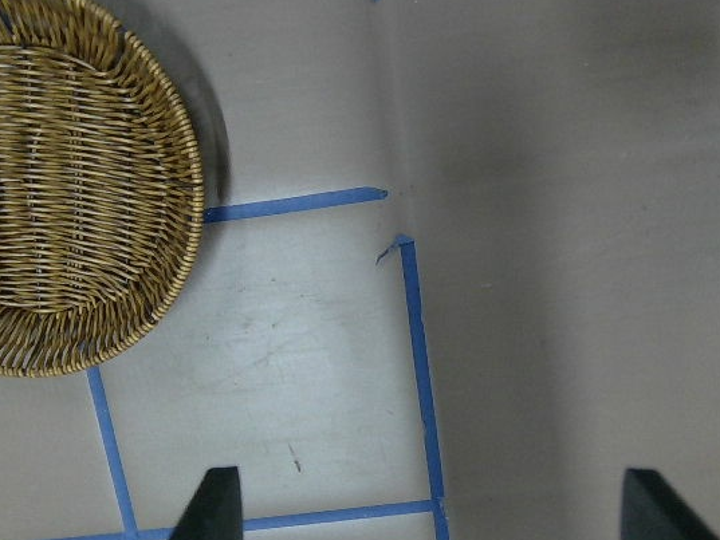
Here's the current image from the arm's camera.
- the point at x=380, y=300 distance from viewpoint: 43.4 cm
- lens-to-point at x=406, y=420 distance: 45.1 cm
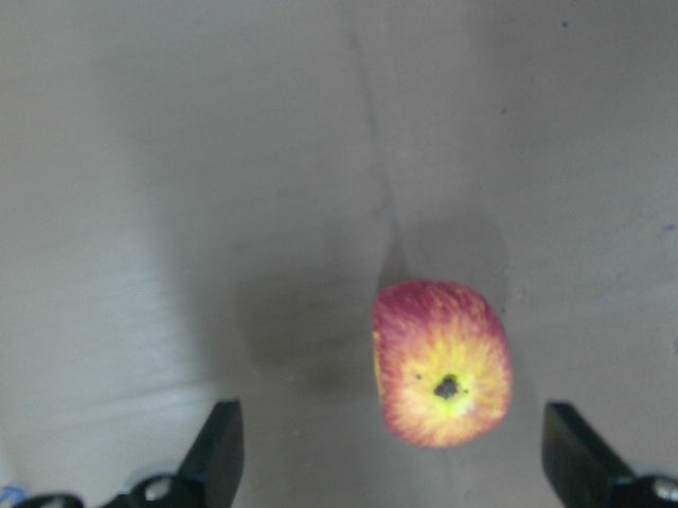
- the point at x=505, y=241 distance from viewpoint: 25.3 cm
- lens-to-point at x=179, y=64 distance: 23.8 cm
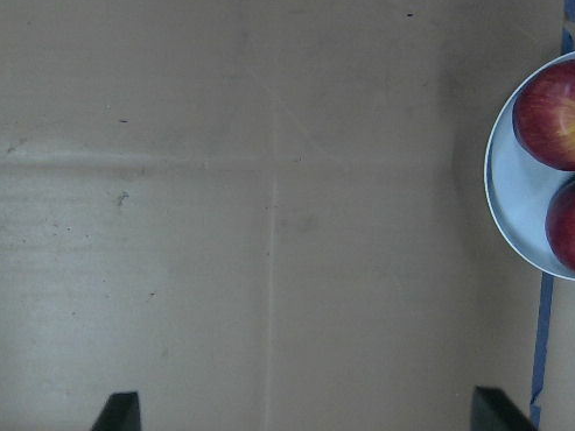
- the point at x=429, y=101 distance from viewpoint: 43.1 cm
- lens-to-point at x=39, y=247 distance: 42.8 cm
